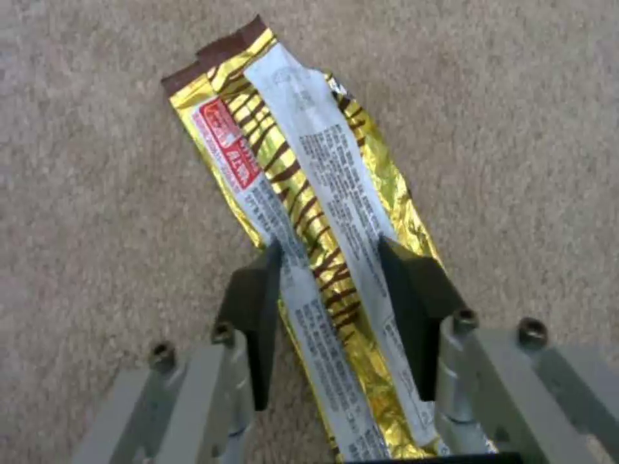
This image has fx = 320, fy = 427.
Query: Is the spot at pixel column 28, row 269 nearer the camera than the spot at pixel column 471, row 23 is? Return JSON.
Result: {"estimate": true}
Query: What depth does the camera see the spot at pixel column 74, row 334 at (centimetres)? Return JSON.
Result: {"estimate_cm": 11.9}
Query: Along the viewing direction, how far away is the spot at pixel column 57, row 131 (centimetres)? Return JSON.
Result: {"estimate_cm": 12.7}
